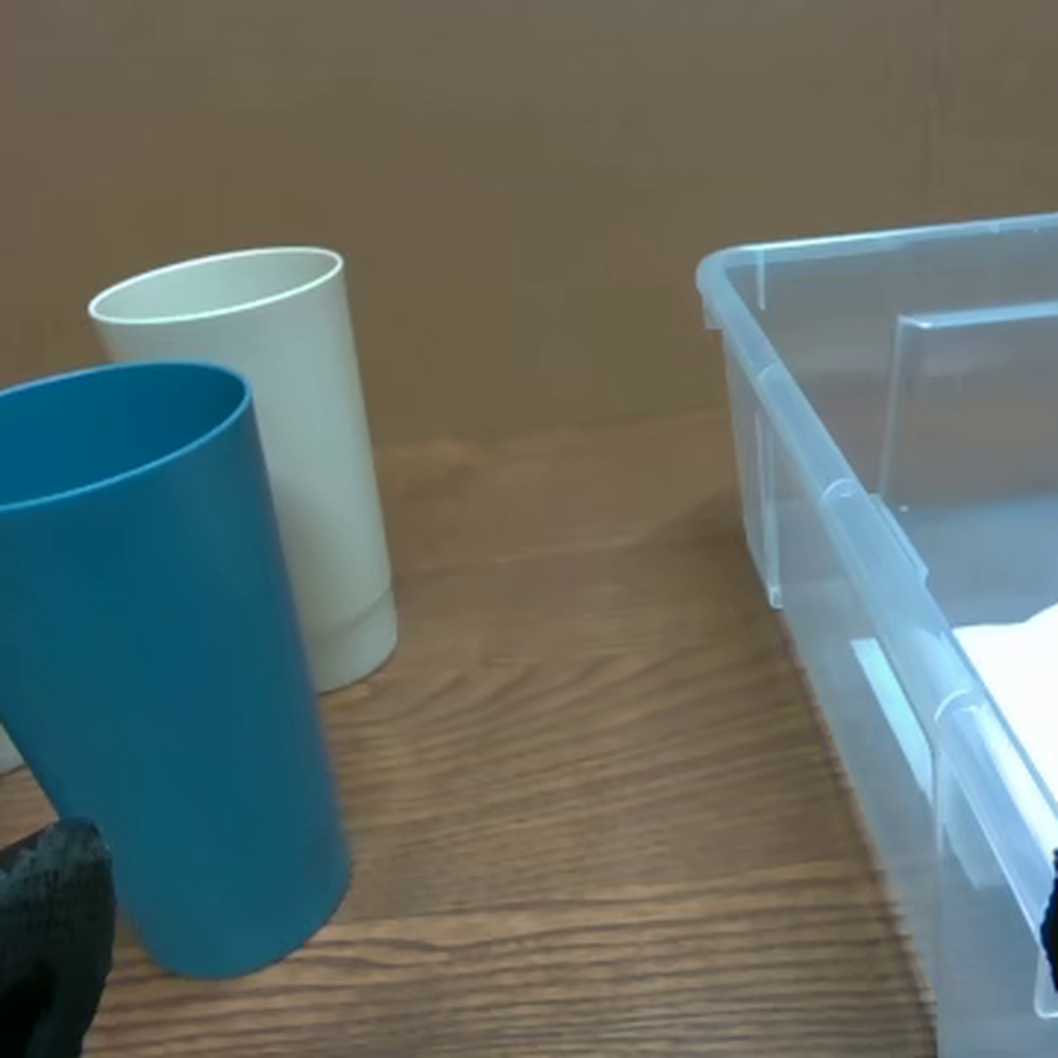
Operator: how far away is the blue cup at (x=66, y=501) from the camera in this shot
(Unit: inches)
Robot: Seen from the camera, the blue cup at (x=66, y=501) lies at a depth of 7.8 inches.
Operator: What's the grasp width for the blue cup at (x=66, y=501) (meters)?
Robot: The blue cup at (x=66, y=501) is roughly 0.076 meters across.
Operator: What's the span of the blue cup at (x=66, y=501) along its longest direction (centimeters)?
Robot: The actual length of the blue cup at (x=66, y=501) is close to 17.8 centimeters.
